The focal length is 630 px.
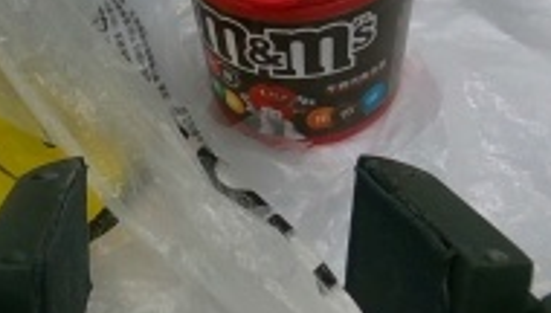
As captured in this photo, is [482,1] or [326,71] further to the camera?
[482,1]

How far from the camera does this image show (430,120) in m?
0.21

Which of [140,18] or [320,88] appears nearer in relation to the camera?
[320,88]

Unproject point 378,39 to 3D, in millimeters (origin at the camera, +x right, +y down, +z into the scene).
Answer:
(27, -32, 181)

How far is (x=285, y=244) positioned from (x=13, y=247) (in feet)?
0.27

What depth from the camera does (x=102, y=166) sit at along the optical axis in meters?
0.16

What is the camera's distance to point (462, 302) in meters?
0.07

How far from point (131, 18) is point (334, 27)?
102 millimetres

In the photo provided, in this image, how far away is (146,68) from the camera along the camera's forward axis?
235 millimetres

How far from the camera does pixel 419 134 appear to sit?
211 millimetres

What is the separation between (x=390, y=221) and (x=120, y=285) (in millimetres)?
116

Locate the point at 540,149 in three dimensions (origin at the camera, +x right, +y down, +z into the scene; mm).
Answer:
(79, -2, 205)

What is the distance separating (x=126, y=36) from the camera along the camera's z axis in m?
0.24

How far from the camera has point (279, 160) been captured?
205mm

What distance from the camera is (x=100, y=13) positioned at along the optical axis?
0.24m

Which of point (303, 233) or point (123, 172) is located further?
point (303, 233)
